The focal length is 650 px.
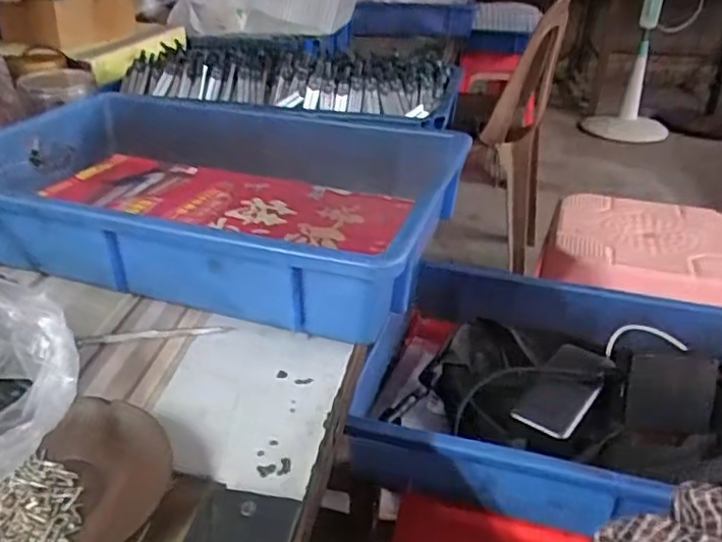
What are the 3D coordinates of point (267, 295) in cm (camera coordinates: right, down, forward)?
(-6.6, 1.8, 45.2)

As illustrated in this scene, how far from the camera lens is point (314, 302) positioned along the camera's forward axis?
44.1 cm

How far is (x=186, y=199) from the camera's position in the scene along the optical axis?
26.89 inches

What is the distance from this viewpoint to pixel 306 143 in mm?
692

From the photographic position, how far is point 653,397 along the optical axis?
0.606 metres

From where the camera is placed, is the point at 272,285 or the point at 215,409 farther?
the point at 272,285

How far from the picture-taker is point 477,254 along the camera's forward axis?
2155mm

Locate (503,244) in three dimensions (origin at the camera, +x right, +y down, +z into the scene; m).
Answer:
(0.471, -0.090, 2.174)

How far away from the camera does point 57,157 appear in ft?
2.232

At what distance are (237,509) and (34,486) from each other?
10.3 cm

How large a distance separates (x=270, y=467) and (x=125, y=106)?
54.5 centimetres

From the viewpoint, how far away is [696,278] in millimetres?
913

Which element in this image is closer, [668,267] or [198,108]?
[198,108]

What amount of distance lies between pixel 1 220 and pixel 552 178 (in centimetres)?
262.0

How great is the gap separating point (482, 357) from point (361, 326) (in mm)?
272

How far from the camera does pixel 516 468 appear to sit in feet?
1.626

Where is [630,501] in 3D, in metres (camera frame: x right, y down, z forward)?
(0.194, 0.166, 0.477)

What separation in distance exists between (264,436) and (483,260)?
1.877 metres

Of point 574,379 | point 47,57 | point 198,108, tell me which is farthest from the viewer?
point 47,57

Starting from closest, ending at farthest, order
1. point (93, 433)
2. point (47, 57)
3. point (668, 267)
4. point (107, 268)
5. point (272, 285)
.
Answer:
1. point (93, 433)
2. point (272, 285)
3. point (107, 268)
4. point (47, 57)
5. point (668, 267)

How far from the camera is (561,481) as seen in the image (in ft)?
1.612

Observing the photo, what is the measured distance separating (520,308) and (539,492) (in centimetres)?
25.9

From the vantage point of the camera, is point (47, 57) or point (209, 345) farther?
point (47, 57)
